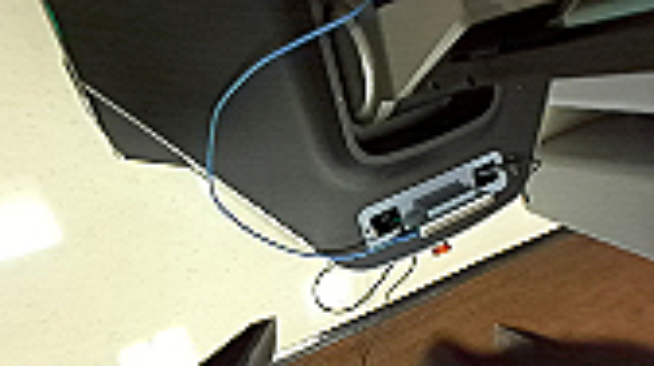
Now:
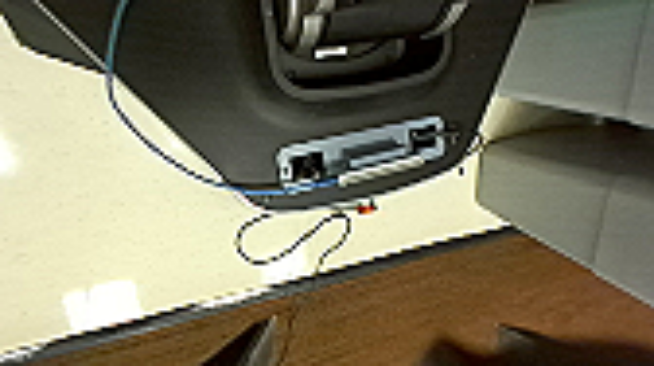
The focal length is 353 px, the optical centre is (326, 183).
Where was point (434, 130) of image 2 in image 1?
[494, 164]
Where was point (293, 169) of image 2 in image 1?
[373, 227]
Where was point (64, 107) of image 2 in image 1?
[138, 192]
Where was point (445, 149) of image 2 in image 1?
[508, 181]
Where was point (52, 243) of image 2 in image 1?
[140, 317]
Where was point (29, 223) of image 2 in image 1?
[118, 303]
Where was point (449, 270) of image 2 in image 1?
[509, 281]
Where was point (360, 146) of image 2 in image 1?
[430, 193]
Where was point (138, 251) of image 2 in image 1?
[215, 312]
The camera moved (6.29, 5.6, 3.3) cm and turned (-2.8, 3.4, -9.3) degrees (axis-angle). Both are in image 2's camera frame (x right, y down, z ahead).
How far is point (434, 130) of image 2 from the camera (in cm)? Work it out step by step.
Same point in image 1: (494, 164)
Lens distortion: small
Corrected for the turn = (494, 164) rotated by (2.8, -3.4, 9.3) degrees = (472, 173)
Disparity in y = 173 - 130 = 43 px
Pixels from centre = 173 - 183 = -10 px
Depth = (focal length × move down - pixels from centre × move ahead) / disparity = (353 × 5.6 - (-10) × 3.3) / 43 = (1976.8 - (-33)) / 43 = 2009.8 / 43 = 46.7 cm
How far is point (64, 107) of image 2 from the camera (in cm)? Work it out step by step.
Same point in image 1: (138, 192)
Lens distortion: small
Corrected for the turn = (138, 192) rotated by (2.8, -3.4, 9.3) degrees = (112, 141)
Disparity in x = 112 - 64 = 48 px
Pixels from centre = 112 - 326 = -214 px
Depth = (focal length × move right - pixels from centre × move ahead) / disparity = (353 × 6.29 - (-214) × 3.3) / 48 = (2220.37 - (-706.2)) / 48 = 2926.57 / 48 = 61.0 cm
